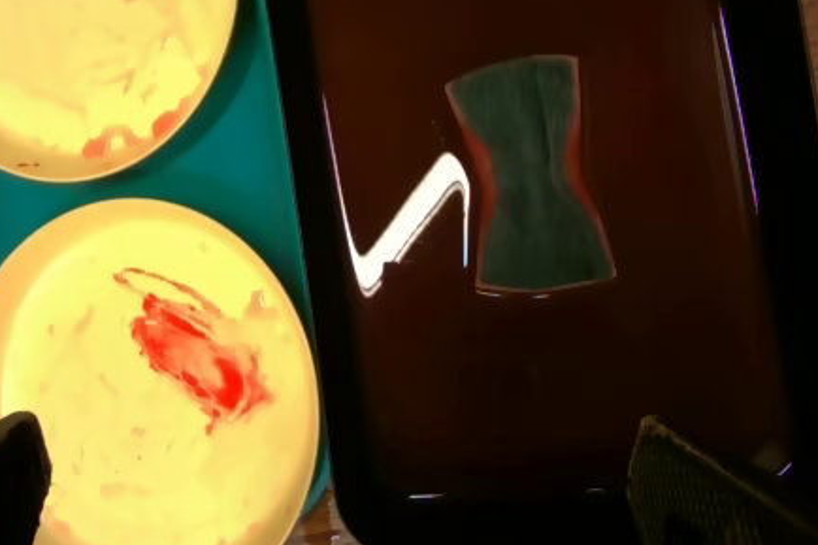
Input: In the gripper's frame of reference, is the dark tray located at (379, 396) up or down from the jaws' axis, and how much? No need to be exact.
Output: Move 11 cm down.
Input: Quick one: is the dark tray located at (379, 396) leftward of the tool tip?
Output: no
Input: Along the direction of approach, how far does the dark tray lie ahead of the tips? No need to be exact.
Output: Estimated 15 cm.
